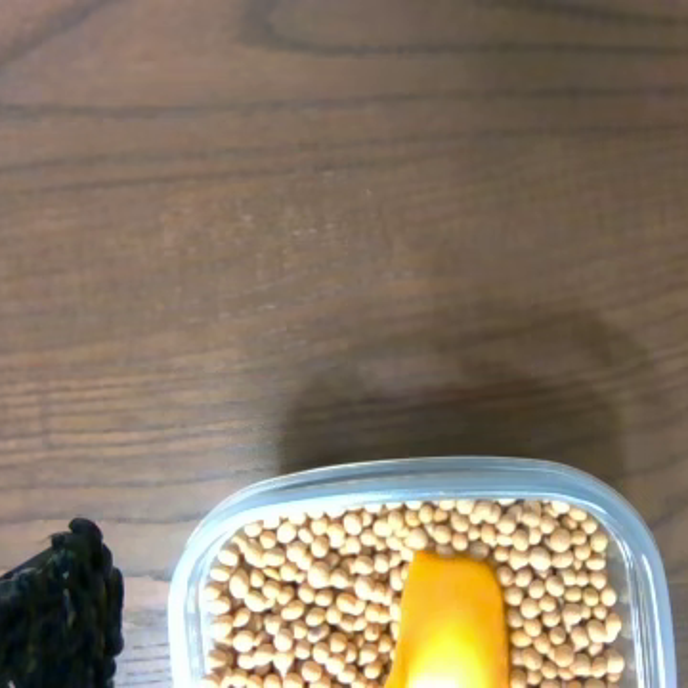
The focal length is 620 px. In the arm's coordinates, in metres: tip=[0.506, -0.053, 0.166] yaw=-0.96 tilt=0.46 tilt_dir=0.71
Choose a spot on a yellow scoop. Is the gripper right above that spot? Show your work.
Yellow scoop: at (453, 627)
Going straight down, the gripper lands at: (420, 457)
Gap right in the picture ~ 0.011 m
Gap up in the picture ~ -0.050 m
Picture right, in the arm's axes = (cos(yaw), sin(yaw)) = (cos(-0.96), sin(-0.96)) = (0.574, -0.819)
Picture up, in the arm's axes = (-sin(yaw), cos(yaw)) = (0.819, 0.574)
Move = gap right * picture right + gap up * picture up = 0.011 * (0.574, -0.819) + (-0.050) * (0.819, 0.574) = (-0.035, -0.038) m
Target = tip + move = (0.506, -0.053) + (-0.035, -0.038) = (0.471, -0.091) m
Distance to move = sqrt((-0.035)**2 + (-0.038)**2) = 0.052 m
Lined up (within 0.02 m)? 0.052 >= 0.02, so no
